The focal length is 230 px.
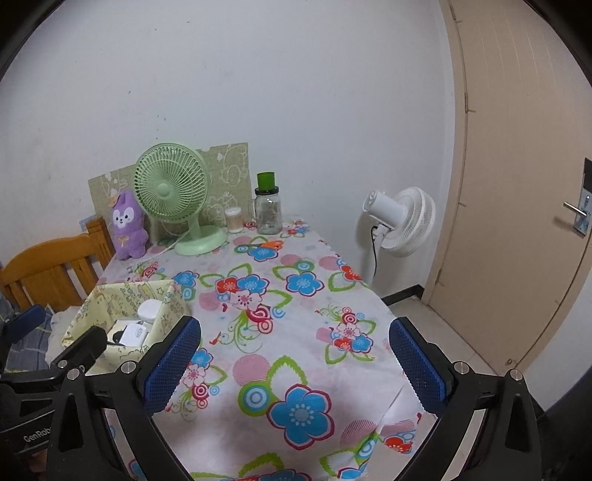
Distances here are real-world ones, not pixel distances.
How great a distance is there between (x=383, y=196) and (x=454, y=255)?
70.3 centimetres

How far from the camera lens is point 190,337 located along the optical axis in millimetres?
96

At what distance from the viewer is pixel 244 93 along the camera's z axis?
1.902ft

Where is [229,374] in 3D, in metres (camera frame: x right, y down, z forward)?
(-0.097, 0.180, 0.295)

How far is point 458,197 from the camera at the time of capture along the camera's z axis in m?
0.96

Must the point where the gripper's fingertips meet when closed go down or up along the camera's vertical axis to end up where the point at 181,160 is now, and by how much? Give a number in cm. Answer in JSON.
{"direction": "up", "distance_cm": 25.4}

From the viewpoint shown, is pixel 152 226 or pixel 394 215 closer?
pixel 152 226

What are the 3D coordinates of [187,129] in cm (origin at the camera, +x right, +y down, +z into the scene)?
(-33.4, -39.0, 58.4)

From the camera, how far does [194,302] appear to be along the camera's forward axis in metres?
0.43

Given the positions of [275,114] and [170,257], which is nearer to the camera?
[170,257]

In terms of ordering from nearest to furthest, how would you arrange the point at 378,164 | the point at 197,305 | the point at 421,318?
the point at 197,305, the point at 378,164, the point at 421,318

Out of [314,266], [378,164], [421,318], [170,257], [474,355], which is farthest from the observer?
[421,318]

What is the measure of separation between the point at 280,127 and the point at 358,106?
12.60 inches

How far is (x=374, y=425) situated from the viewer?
0.21 m

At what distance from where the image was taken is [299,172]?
77.6cm

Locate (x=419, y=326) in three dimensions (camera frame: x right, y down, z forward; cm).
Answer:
(77.9, 45.5, 121.2)

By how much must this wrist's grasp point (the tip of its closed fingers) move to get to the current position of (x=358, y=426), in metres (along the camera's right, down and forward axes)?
(0.080, 0.181, 0.089)

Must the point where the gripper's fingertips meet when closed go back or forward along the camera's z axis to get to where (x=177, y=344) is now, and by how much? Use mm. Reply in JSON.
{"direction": "back", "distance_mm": 46}

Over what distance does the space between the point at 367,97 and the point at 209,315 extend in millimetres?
892

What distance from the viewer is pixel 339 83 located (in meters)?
0.64

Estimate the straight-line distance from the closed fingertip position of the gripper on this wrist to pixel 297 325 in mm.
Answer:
267

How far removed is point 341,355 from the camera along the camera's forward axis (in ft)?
1.05

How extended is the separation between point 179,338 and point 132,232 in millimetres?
676

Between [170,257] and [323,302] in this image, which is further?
[170,257]

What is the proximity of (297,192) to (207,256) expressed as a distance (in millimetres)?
404

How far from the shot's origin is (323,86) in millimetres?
636

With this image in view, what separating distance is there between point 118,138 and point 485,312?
1.80 m
